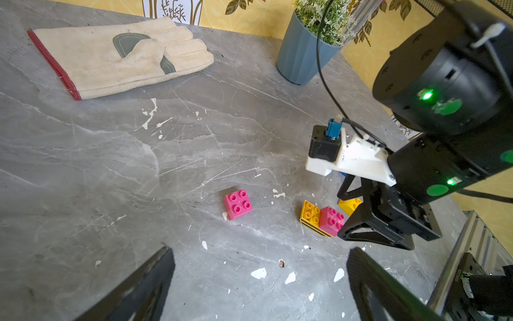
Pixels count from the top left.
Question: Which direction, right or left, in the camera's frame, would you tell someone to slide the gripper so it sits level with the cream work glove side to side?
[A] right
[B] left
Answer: [B] left

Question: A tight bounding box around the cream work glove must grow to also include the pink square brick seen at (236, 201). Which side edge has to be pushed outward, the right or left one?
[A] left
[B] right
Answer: [B] right

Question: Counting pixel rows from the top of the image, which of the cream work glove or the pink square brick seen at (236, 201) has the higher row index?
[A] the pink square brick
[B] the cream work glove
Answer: [A] the pink square brick

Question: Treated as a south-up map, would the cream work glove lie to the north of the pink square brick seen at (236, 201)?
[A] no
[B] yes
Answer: [A] no

